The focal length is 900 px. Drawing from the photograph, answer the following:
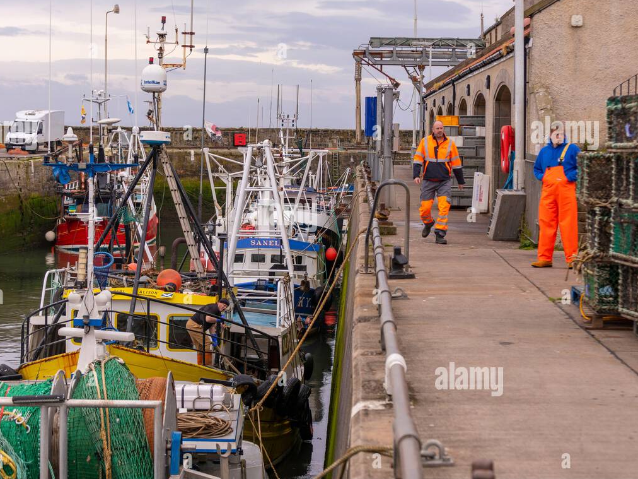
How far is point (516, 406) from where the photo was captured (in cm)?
563

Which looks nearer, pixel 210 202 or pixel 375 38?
pixel 375 38

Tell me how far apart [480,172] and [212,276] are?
348 inches

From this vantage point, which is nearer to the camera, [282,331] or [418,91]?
[282,331]

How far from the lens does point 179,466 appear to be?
639cm

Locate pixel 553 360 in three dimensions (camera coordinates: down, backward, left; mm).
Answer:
(901, -6758, -1745)

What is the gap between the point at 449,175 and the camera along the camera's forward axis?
13.1m

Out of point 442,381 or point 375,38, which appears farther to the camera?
point 375,38

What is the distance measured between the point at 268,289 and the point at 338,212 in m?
15.0

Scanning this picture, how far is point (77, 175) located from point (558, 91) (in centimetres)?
2779

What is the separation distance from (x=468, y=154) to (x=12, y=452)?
1583cm

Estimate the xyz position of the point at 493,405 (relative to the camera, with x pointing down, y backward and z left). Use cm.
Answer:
(104, -567, -109)

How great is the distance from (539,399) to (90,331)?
143 inches

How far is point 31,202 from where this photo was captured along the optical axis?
34.7 metres

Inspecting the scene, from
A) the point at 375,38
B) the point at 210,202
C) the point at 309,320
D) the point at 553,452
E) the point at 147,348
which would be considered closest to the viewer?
the point at 553,452

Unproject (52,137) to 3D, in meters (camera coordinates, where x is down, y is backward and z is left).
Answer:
(-5.10, -44.69, 13.40)

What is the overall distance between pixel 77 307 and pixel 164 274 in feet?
13.3

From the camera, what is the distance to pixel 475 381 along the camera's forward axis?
617cm

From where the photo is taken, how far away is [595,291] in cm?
772

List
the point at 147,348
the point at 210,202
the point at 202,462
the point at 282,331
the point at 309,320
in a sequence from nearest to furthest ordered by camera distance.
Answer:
the point at 202,462 < the point at 147,348 < the point at 282,331 < the point at 309,320 < the point at 210,202

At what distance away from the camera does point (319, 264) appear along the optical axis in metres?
20.7

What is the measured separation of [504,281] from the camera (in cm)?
1019

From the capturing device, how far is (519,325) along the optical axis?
7.92 meters
